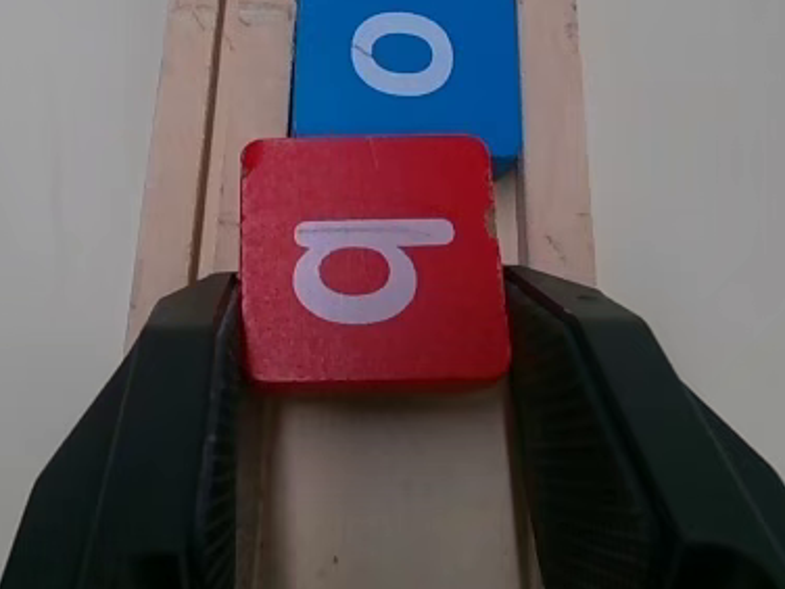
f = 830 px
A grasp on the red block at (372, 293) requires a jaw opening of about 29 mm.
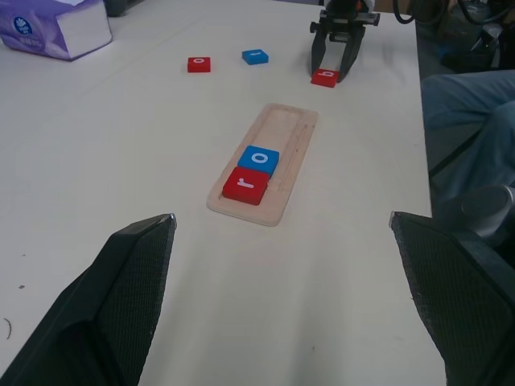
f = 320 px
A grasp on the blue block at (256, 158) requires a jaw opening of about 28 mm.
